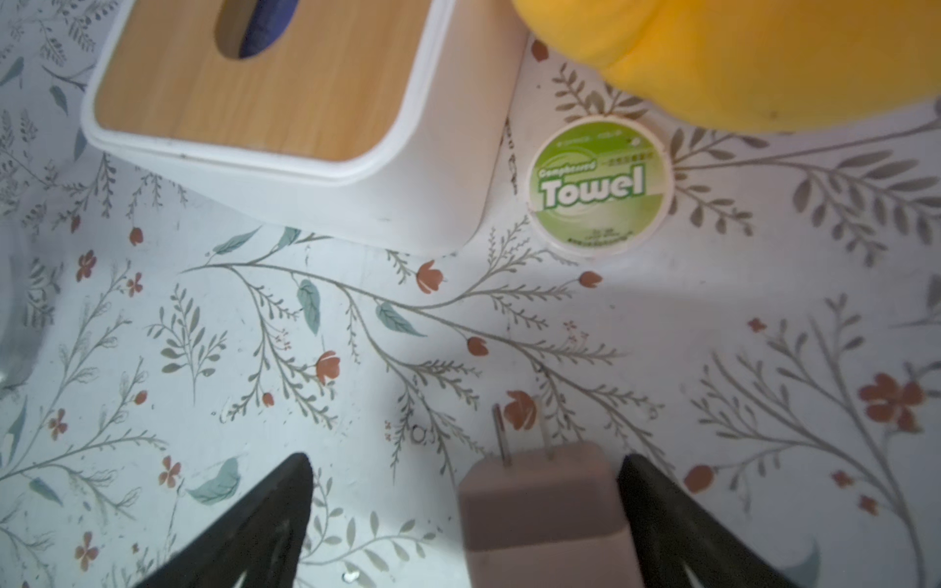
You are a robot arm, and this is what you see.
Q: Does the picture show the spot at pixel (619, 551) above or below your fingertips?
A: below
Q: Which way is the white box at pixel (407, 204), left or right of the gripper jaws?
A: left
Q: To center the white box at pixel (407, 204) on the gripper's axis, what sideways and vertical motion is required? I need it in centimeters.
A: 1.6 left and 6.8 up
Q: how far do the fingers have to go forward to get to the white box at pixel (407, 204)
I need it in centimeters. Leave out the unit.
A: 2.3
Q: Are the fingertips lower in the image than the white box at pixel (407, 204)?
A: yes
